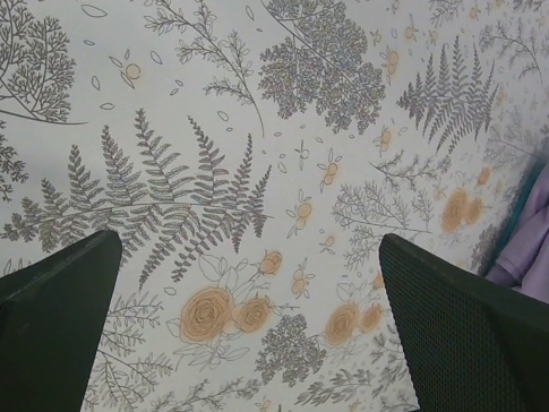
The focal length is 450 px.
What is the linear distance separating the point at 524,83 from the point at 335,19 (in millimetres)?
293

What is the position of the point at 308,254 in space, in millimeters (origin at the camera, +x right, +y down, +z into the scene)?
(25, 36, 335)

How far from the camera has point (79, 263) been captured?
0.115 m

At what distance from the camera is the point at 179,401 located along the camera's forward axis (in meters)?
0.297

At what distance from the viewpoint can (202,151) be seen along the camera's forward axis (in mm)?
251

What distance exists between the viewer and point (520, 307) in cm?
8.7

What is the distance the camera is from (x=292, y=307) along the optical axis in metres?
0.342

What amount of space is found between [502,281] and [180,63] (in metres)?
0.472

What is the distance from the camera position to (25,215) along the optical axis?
0.201 m

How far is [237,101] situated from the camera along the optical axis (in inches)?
10.07

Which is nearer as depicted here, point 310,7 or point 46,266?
point 46,266

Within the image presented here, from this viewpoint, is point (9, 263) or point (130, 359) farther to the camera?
point (130, 359)

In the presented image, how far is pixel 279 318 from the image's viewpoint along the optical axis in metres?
0.336

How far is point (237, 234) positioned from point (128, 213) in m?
0.076

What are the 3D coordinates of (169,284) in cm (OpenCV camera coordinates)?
(-6.3, 4.7, 26.4)

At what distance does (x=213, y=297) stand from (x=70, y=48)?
0.170 meters

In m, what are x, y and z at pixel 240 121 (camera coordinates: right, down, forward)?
(-0.020, -0.050, 0.261)

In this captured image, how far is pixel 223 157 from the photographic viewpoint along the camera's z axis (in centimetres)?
26.2

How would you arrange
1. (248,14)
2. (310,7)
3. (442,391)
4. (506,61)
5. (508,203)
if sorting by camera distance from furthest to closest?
(508,203), (506,61), (310,7), (248,14), (442,391)

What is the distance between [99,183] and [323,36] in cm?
16.7

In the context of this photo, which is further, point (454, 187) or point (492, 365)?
point (454, 187)

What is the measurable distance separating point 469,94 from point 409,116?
9.0cm

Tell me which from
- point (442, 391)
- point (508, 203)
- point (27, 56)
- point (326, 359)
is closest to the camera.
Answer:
point (442, 391)
